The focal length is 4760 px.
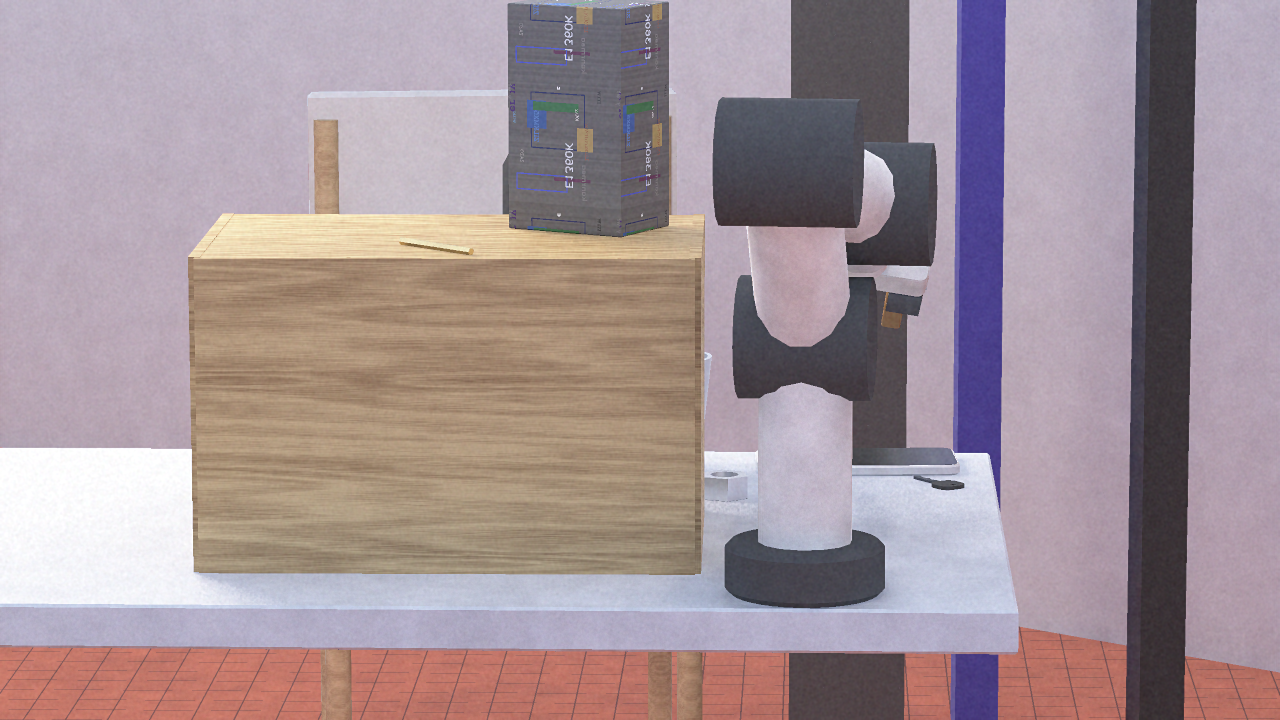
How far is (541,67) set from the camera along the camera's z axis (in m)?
3.330

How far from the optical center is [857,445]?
472.2 centimetres

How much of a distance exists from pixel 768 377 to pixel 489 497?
0.753ft

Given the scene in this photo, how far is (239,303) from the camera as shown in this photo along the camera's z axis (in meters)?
3.229

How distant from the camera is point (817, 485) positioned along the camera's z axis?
10.355ft

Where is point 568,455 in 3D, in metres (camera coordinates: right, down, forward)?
(-0.049, 0.065, 3.241)

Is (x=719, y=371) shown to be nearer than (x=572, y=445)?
No

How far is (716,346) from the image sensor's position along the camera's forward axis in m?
6.819

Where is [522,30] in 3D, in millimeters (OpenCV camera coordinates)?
(-82, -231, 3333)

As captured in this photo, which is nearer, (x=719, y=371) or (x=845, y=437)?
(x=845, y=437)

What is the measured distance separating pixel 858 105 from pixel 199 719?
123.42 inches

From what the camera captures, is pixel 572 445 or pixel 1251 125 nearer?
pixel 572 445

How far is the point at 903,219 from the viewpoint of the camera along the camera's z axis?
3138 millimetres

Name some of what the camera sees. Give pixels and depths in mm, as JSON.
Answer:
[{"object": "key", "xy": [941, 484], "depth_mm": 3550}, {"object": "nut", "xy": [726, 485], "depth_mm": 3500}]

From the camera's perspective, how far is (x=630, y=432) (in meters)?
3.237

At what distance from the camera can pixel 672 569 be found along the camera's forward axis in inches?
128.05

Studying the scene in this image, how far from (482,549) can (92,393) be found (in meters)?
4.501

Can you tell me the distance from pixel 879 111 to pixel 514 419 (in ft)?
4.889
